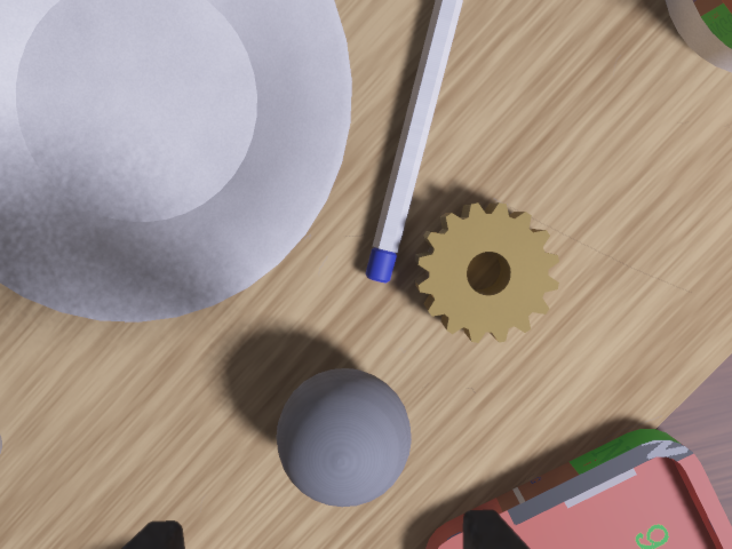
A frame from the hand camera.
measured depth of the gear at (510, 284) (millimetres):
201
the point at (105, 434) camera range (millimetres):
224
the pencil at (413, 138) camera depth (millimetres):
205
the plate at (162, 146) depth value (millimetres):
210
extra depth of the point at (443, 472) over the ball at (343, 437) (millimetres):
44
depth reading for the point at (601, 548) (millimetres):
224
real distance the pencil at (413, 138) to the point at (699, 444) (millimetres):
150
